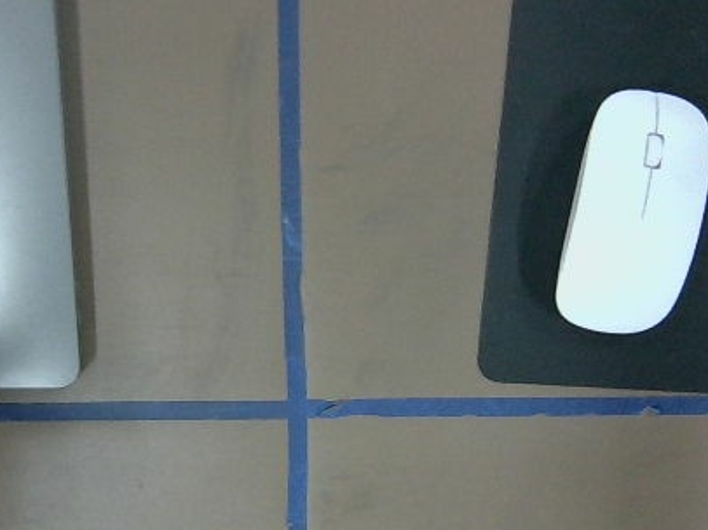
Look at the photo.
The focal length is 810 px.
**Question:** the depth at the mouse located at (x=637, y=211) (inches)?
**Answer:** 14.3 inches

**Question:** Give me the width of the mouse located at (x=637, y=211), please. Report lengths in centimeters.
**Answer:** 6.0 centimeters

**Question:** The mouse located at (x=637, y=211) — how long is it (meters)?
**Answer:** 0.111 meters

